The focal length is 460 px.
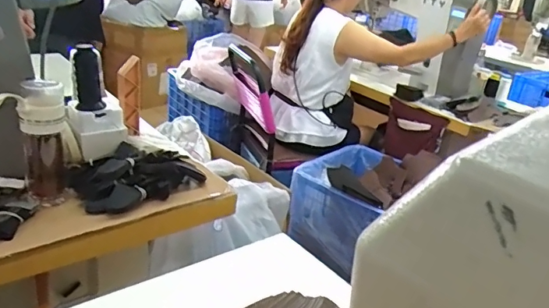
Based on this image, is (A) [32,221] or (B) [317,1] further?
(B) [317,1]

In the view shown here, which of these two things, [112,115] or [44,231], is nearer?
[44,231]

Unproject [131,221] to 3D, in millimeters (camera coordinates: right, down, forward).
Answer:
(-235, 112, 757)

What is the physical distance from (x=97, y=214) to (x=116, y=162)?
10.8cm

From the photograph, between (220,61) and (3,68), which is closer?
(3,68)

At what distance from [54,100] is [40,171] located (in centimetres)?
14.5

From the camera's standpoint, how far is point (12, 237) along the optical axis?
0.670m

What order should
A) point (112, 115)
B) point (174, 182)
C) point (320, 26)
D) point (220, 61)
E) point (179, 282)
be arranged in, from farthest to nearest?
point (220, 61) > point (320, 26) > point (112, 115) > point (174, 182) > point (179, 282)

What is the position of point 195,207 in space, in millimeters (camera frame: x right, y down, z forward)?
(-143, 96, 829)

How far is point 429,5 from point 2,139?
4.675 ft

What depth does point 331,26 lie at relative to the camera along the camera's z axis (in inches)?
62.11

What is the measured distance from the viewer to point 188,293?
0.643 meters

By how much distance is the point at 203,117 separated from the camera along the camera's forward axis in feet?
6.802

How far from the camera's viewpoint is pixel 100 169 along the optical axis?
2.618ft

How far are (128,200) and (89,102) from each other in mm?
247

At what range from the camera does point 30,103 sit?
0.712 metres

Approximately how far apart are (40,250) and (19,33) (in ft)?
1.098

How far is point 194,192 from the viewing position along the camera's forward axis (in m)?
0.852

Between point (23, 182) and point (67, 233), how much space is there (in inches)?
6.09

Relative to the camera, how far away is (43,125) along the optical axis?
0.725 m

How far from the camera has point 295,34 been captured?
164.5 cm

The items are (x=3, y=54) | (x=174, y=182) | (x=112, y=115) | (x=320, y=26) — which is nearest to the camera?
(x=3, y=54)

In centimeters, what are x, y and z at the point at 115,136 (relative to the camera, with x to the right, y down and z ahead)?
(-32.6, -3.5, 94.1)
